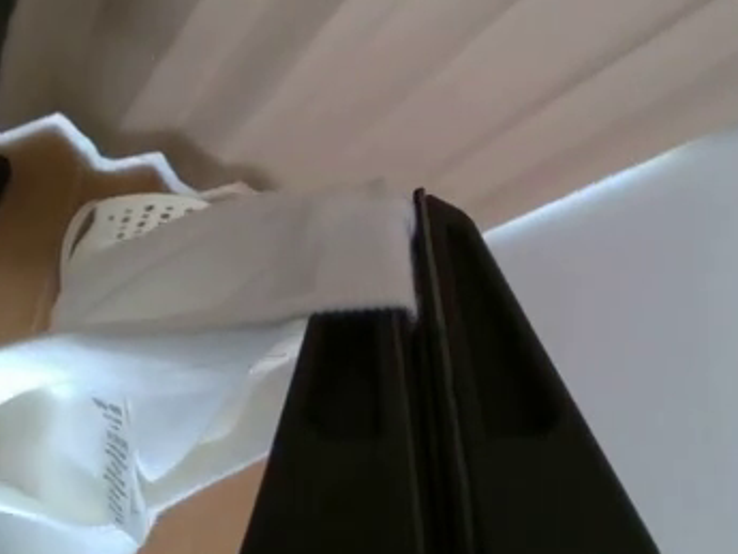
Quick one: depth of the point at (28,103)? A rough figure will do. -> Roughly 47 inches.
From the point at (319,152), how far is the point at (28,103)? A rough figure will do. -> Roughly 21 inches.
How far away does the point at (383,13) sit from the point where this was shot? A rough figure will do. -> Roughly 36 inches.
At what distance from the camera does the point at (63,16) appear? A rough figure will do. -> Roughly 40 inches.
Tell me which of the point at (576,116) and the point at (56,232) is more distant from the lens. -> The point at (56,232).
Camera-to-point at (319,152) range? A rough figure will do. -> Roughly 50 inches.
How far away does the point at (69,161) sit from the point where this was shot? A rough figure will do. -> Roughly 51 inches.
